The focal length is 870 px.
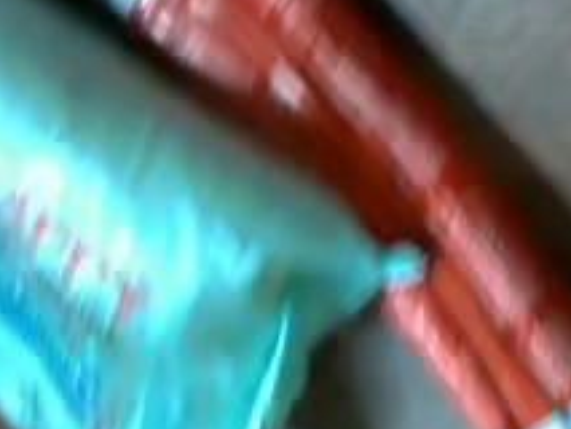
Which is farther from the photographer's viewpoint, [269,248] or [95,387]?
[95,387]

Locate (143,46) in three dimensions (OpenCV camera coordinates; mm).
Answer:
(-20, -25, 140)

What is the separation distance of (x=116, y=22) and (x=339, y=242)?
58 millimetres

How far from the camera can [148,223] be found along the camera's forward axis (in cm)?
11.7

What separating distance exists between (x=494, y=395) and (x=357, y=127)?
40 millimetres

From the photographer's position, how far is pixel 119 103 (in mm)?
123

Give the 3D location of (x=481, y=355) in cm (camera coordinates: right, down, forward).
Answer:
(2.6, 1.9, 11.2)

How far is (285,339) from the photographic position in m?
0.12

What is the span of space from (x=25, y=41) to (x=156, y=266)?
0.04 m

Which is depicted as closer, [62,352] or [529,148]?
[529,148]

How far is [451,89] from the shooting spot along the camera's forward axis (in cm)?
12.0

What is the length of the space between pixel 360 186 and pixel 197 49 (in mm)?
32

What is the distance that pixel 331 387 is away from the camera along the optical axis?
15.6 centimetres

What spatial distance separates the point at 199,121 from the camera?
123 mm

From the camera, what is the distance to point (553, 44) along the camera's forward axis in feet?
0.36

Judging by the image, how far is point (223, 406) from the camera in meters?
0.13

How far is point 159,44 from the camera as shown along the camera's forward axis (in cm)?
13.6

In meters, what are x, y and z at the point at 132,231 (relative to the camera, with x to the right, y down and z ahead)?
(-0.018, 0.002, 0.118)

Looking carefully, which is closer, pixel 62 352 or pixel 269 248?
pixel 269 248

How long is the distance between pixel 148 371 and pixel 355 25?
54mm
